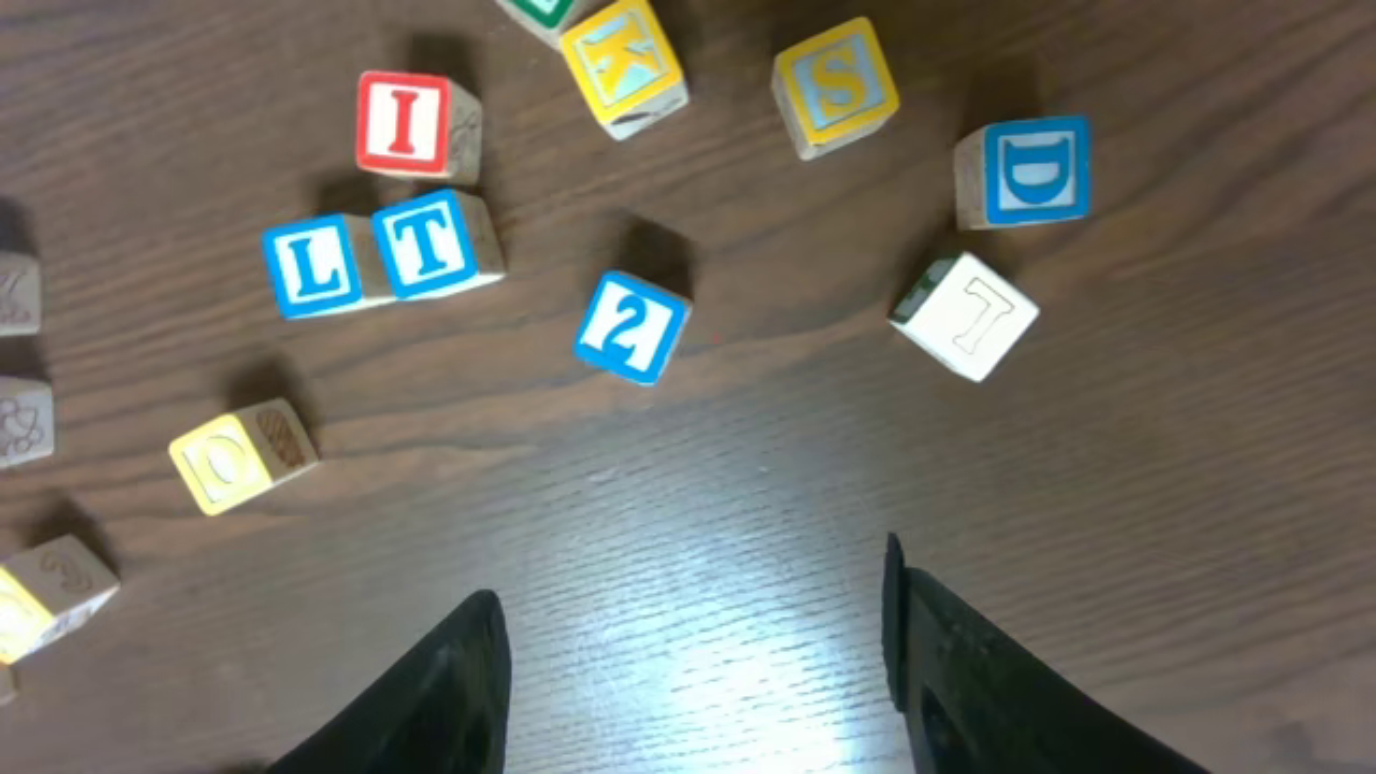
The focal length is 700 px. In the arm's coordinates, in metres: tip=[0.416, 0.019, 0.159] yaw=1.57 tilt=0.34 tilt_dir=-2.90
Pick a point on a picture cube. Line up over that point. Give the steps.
Picture cube: at (624, 63)
Spot straight below the gripper: (720, 432)
Error right in the picture ≈ -0.030 m
Error up in the picture ≈ 0.121 m
Picture right, in the arm's axes = (cos(yaw), sin(yaw)) = (cos(1.57), sin(1.57)) = (0.001, 1.000)
Picture up, in the arm's axes = (-sin(yaw), cos(yaw)) = (-1.000, 0.001)
Move = error right × picture right + error up × picture up = -0.030 × (0.001, 1.000) + 0.121 × (-1.000, 0.001) = (-0.121, -0.030) m
Goal = tip + move = (0.416, 0.019) + (-0.121, -0.030) = (0.295, -0.011) m
Distance to move = √((-0.121)² + (-0.030)²) = 0.125 m
Lined up to begin with (within 0.02 m)? 0.125 ≥ 0.02, so no
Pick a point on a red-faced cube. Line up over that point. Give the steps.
Red-faced cube: at (418, 115)
Spot straight below the gripper: (720, 432)
Error right in the picture ≈ -0.097 m
Error up in the picture ≈ 0.107 m
Picture right, in the arm's axes = (cos(yaw), sin(yaw)) = (cos(1.57), sin(1.57)) = (0.001, 1.000)
Picture up, in the arm's axes = (-sin(yaw), cos(yaw)) = (-1.000, 0.001)
Move = error right × picture right + error up × picture up = -0.097 × (0.001, 1.000) + 0.107 × (-1.000, 0.001) = (-0.107, -0.097) m
Goal = tip + move = (0.416, 0.019) + (-0.107, -0.097) = (0.309, -0.078) m
Distance to move = √((-0.107)² + (-0.097)²) = 0.144 m
Lined up to begin with (within 0.02 m)? 0.144 ≥ 0.02, so no
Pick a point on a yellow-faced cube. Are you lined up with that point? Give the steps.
Yellow-faced cube: at (246, 452)
Spot straight below the gripper: (720, 432)
Error right in the picture ≈ -0.167 m
Error up in the picture ≈ -0.006 m
Picture right, in the arm's axes = (cos(yaw), sin(yaw)) = (cos(1.57), sin(1.57)) = (0.001, 1.000)
Picture up, in the arm's axes = (-sin(yaw), cos(yaw)) = (-1.000, 0.001)
Move = error right × picture right + error up × picture up = -0.167 × (0.001, 1.000) + (-0.006) × (-1.000, 0.001) = (0.006, -0.167) m
Goal = tip + move = (0.416, 0.019) + (0.006, -0.167) = (0.422, -0.148) m
Distance to move = √(0.006² + (-0.167)²) = 0.167 m
Lined up (within 0.02 m)? 0.167 ≥ 0.02, so no
